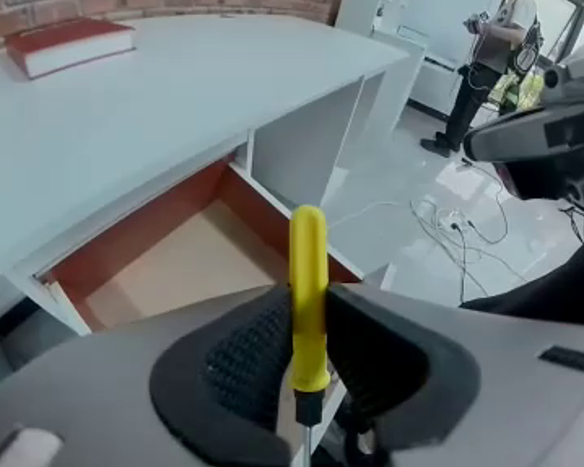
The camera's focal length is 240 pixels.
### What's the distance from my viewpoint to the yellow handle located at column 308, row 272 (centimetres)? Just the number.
12.1

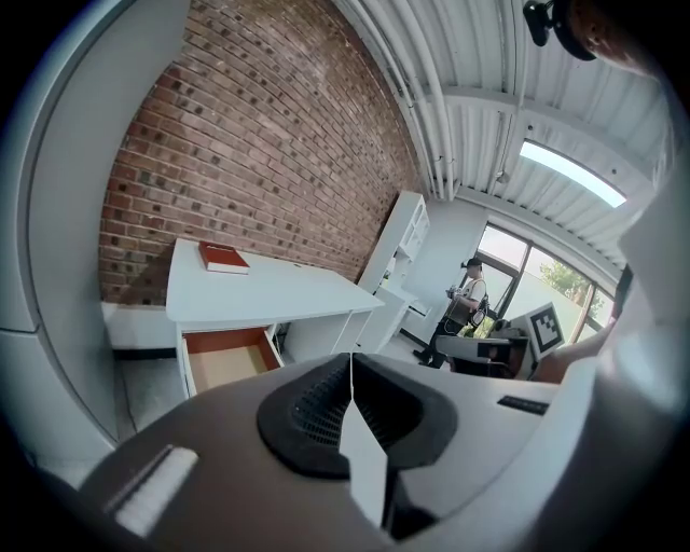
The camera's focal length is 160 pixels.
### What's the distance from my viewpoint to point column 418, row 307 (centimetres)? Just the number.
203.1

